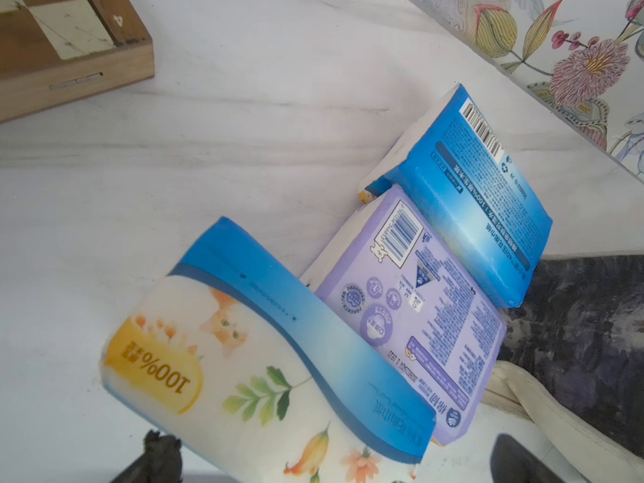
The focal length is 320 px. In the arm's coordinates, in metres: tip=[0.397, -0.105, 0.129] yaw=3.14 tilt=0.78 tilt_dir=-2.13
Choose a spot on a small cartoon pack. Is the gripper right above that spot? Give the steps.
Small cartoon pack: pixel (272, 391)
Where the gripper would land: (303, 429)
Error right in the image ≈ -0.013 m
Error up in the image ≈ 0.015 m
Image right, in the arm's axes = (cos(yaw), sin(yaw)) = (cos(3.14), sin(3.14)) = (-1.000, 0.002)
Image up, in the arm's axes = (-sin(yaw), cos(yaw)) = (-0.002, -1.000)
Move = error right * image right + error up * image up = -0.013 * (-1.000, 0.002) + 0.015 * (-0.002, -1.000) = (0.013, -0.015) m
Target = tip + move = (0.397, -0.105) + (0.013, -0.015) = (0.410, -0.120) m
Length of the move = sqrt(0.013^2 + (-0.015)^2) = 0.01985 m
Lined up (within 0.02 m)? 0.01985 < 0.02, so yes
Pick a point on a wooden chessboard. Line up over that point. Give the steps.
Wooden chessboard: pixel (13, 64)
Where the gripper would land: (303, 429)
Error right in the image ≈ -0.118 m
Error up in the image ≈ 0.147 m
Image right, in the arm's axes = (cos(yaw), sin(yaw)) = (cos(3.14), sin(3.14)) = (-1.000, 0.002)
Image up, in the arm's axes = (-sin(yaw), cos(yaw)) = (-0.002, -1.000)
Move = error right * image right + error up * image up = -0.118 * (-1.000, 0.002) + 0.147 * (-0.002, -1.000) = (0.118, -0.147) m
Target = tip + move = (0.397, -0.105) + (0.118, -0.147) = (0.515, -0.252) m
Length of the move = sqrt(0.118^2 + (-0.147)^2) = 0.189 m
Lined up before the move (within 0.02 m)? 0.189 >= 0.02, so no
